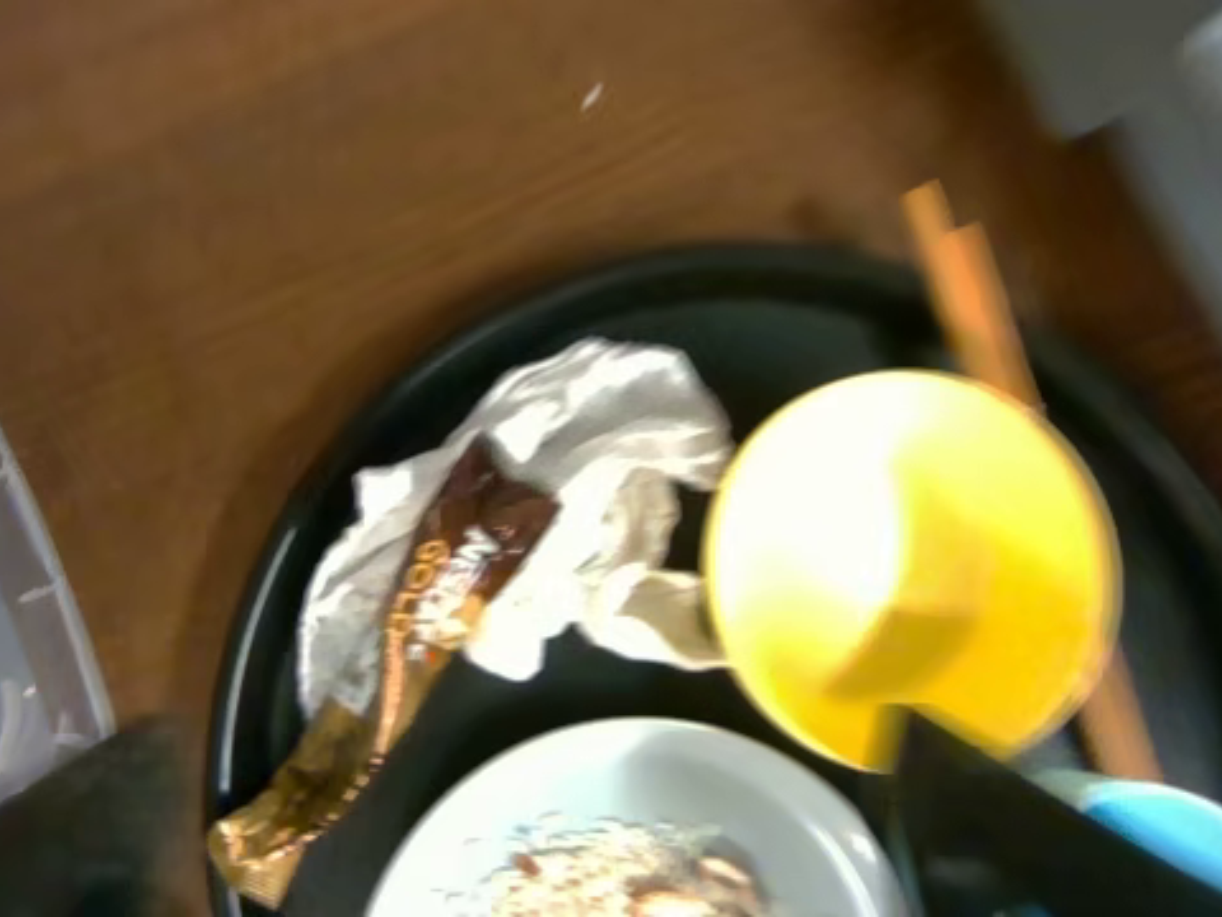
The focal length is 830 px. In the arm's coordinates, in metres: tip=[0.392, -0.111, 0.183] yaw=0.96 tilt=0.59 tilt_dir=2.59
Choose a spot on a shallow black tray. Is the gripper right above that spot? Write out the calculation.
Shallow black tray: at (790, 317)
Spot straight below the gripper: (552, 637)
Offset right in the image ≈ 0.087 m
Offset up in the image ≈ 0.115 m
Image right, in the arm's axes = (cos(yaw), sin(yaw)) = (cos(0.96), sin(0.96)) = (0.574, 0.819)
Image up, in the arm's axes = (-sin(yaw), cos(yaw)) = (-0.819, 0.574)
Move = offset right × image right + offset up × image up = 0.087 × (0.574, 0.819) + 0.115 × (-0.819, 0.574) = (-0.044, 0.137) m
New position = tip + move = (0.392, -0.111) + (-0.044, 0.137) = (0.348, 0.026) m
Distance to move = √((-0.044)² + 0.137²) = 0.144 m
Lined up (within 0.02 m)? 0.144 ≥ 0.02, so no
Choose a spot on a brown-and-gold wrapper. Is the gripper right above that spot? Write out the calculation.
Brown-and-gold wrapper: at (490, 513)
Spot straight below the gripper: (552, 637)
Offset right in the image ≈ -0.020 m
Offset up in the image ≈ 0.039 m
Image right, in the arm's axes = (cos(yaw), sin(yaw)) = (cos(0.96), sin(0.96)) = (0.574, 0.819)
Image up, in the arm's axes = (-sin(yaw), cos(yaw)) = (-0.819, 0.574)
Move = offset right × image right + offset up × image up = -0.020 × (0.574, 0.819) + 0.039 × (-0.819, 0.574) = (-0.043, 0.006) m
New position = tip + move = (0.392, -0.111) + (-0.043, 0.006) = (0.349, -0.105) m
Distance to move = √((-0.043)² + 0.006²) = 0.043 m
Lined up (within 0.02 m)? 0.043 ≥ 0.02, so no
